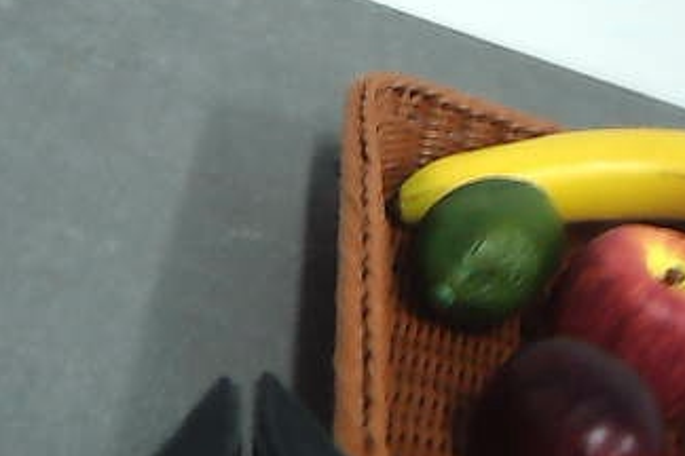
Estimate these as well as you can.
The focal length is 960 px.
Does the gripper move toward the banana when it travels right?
yes
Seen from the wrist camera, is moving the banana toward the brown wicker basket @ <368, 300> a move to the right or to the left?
left
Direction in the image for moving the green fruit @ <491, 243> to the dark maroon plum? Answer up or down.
down
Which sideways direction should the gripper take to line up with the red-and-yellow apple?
right
